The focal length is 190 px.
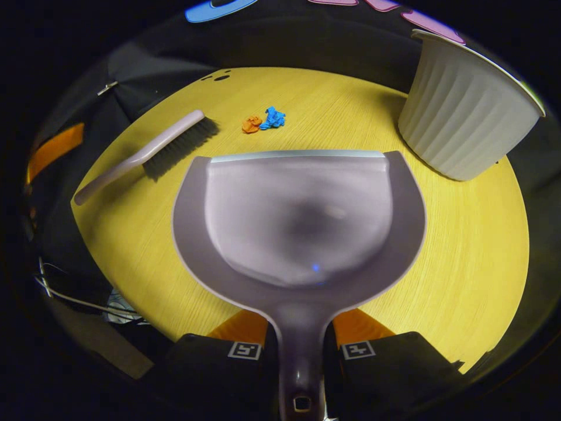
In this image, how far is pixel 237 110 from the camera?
323 mm

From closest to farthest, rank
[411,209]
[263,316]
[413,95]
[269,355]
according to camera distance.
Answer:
[269,355] < [263,316] < [411,209] < [413,95]

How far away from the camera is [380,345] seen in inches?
2.20

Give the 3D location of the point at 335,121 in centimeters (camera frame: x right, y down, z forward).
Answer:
(8.9, -17.3, 27.6)

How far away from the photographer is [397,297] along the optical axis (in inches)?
5.80

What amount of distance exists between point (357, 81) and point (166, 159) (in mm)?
530

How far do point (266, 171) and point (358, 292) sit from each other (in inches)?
5.83

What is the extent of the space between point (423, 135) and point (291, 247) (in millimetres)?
250

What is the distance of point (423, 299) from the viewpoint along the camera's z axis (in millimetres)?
138

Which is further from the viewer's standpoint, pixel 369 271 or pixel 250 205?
pixel 250 205

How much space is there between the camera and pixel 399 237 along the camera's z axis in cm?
13.4

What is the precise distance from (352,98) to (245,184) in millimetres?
340

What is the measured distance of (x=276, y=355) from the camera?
0.068 m

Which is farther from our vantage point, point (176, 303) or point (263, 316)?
point (176, 303)

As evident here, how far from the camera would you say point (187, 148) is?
26.7 centimetres

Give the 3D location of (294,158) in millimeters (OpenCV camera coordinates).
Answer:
(13, -58, 176)

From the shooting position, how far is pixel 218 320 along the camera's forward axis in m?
0.156

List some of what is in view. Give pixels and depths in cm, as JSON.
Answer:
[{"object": "dustpan", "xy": [299, 217], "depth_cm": 17.3}]
